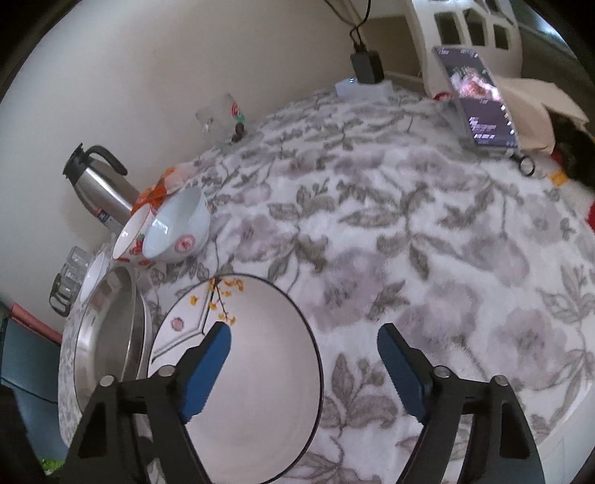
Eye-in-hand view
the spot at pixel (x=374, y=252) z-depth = 181 mm
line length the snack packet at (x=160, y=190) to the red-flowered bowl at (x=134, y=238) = 197 mm
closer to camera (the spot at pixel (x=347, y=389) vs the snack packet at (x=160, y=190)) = the spot at pixel (x=347, y=389)
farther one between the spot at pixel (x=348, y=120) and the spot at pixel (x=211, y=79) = the spot at pixel (x=211, y=79)
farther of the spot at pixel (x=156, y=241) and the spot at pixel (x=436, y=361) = the spot at pixel (x=156, y=241)
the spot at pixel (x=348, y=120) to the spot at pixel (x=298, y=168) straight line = 137 mm
